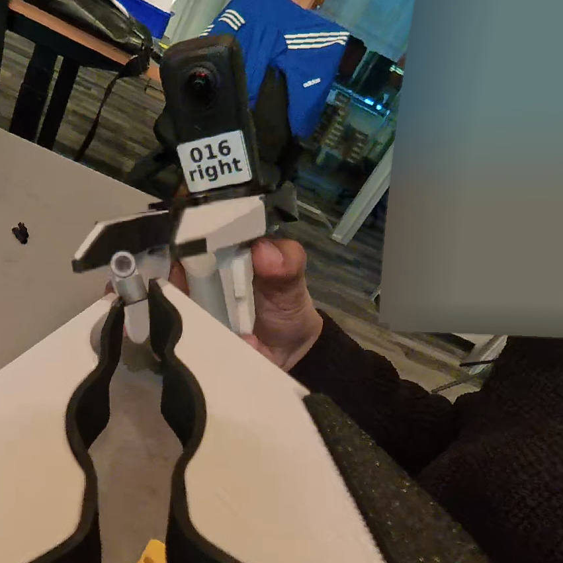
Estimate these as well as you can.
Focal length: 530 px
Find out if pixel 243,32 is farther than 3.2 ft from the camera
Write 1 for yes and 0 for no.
1

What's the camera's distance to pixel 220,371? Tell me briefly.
Around 0.3 ft.

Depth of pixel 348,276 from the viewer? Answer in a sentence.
Pixel 348,276 sits about 12.0 ft away.

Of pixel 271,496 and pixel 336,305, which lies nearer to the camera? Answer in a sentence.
The closer one is pixel 271,496.

